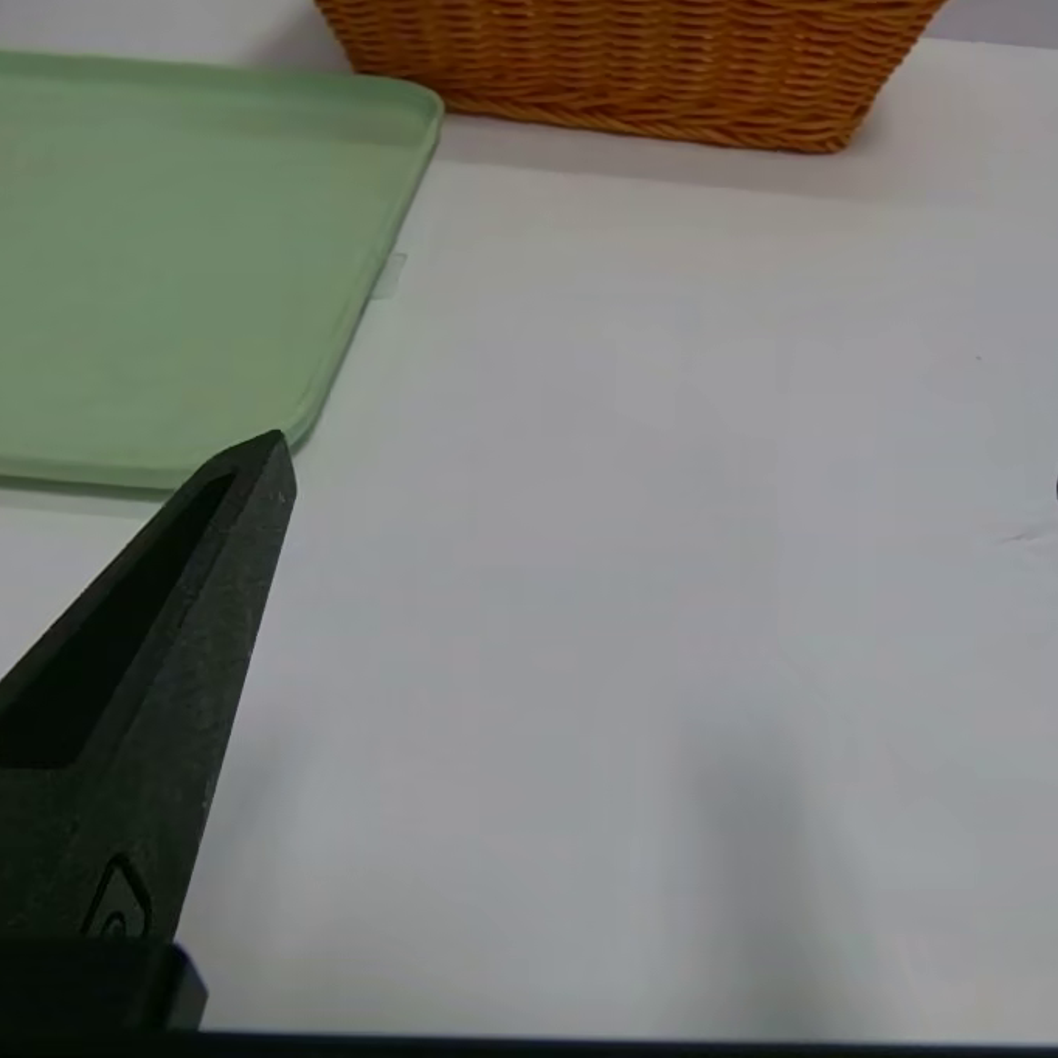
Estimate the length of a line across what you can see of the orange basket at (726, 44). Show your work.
True span: about 24.0 cm
Edge pixels: (343, 46), (911, 46)
Span in the image = 911 - 343 = 568 px
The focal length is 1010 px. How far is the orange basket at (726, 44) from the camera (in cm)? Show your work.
Distance from the camera = focal length * true span / span in the image = 1010 * 24.0 / 568 = 42.7 cm
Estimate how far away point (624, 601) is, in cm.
24.8
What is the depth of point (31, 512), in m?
0.259
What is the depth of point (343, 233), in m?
0.371
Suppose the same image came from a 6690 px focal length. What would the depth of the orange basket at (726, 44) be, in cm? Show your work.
Distance from the camera = focal length * true span / span in the image = 6690 * 24.0 / 568 = 282.7 cm
